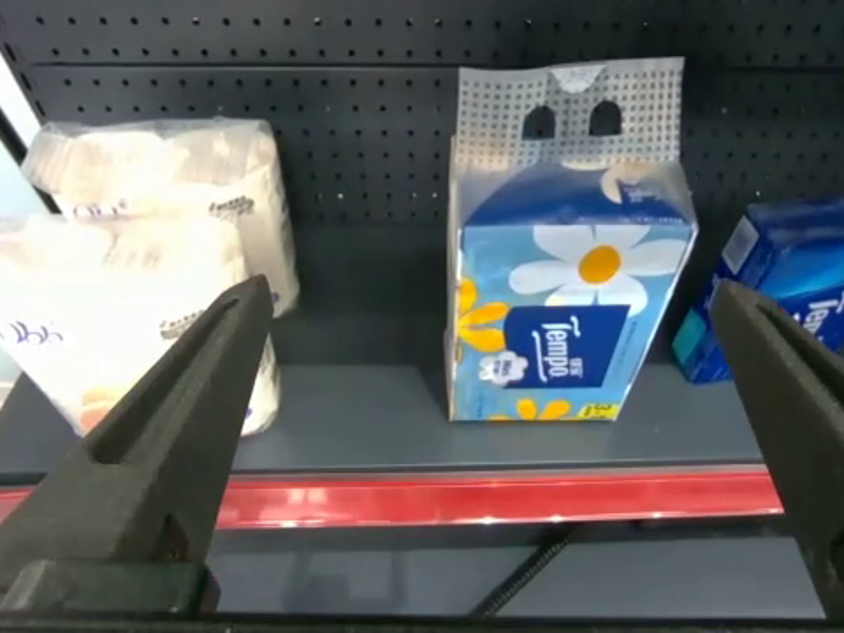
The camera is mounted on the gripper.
- Width of the blue-and-white tissue pack at pixel (574, 225) please.
(A) 14 cm (B) 3 cm (C) 7 cm (D) 2 cm
- (A)
- Compute the depth of the blue-and-white tissue pack at pixel (574, 225) in camera coordinates.
(A) 32 cm (B) 64 cm
- (A)
